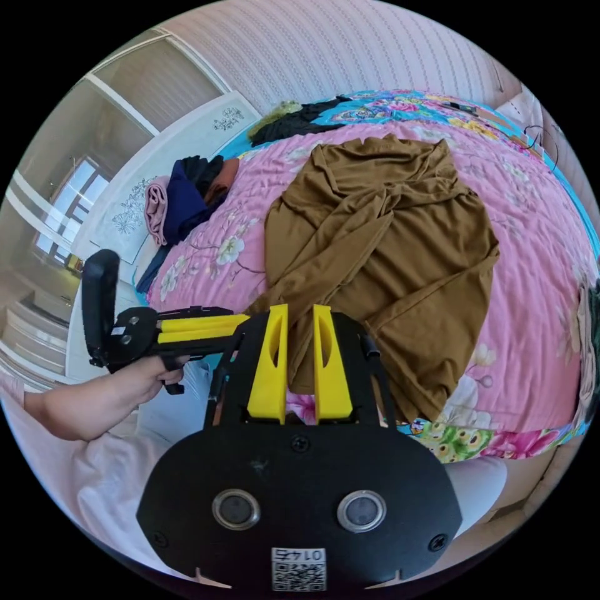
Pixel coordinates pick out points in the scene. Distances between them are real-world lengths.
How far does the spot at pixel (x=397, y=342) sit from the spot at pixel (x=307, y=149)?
0.53 m

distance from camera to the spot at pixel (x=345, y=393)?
0.06 m

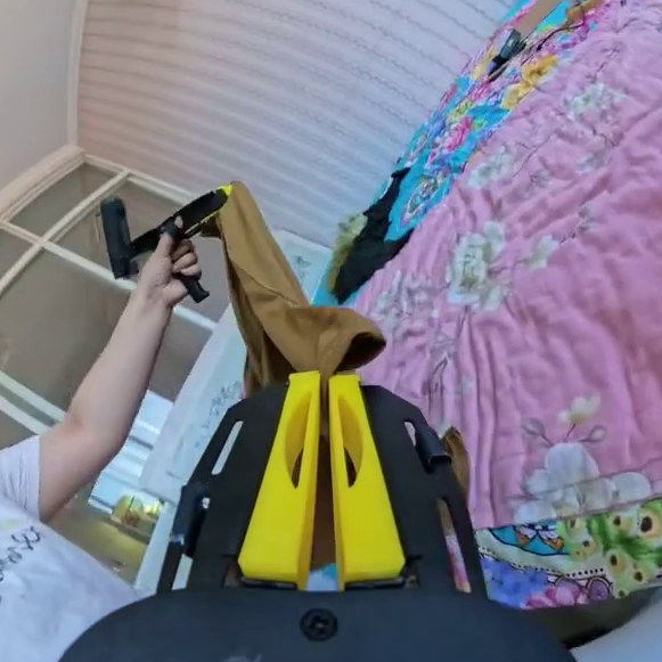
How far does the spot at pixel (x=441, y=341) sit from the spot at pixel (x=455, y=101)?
1.13 m

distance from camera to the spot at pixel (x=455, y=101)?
1.04 m

